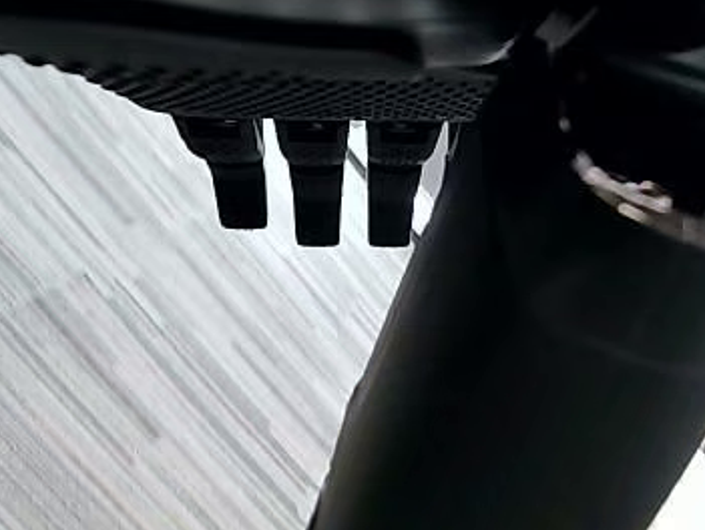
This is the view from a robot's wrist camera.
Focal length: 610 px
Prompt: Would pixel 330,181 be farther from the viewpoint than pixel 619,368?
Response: Yep

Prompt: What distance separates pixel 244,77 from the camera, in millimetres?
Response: Pixel 244,77 sits about 77 mm away.

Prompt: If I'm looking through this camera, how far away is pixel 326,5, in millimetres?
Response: 61 mm, roughly.

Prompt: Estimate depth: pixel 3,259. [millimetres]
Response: Approximately 927 mm.

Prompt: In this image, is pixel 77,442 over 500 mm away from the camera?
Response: Yep

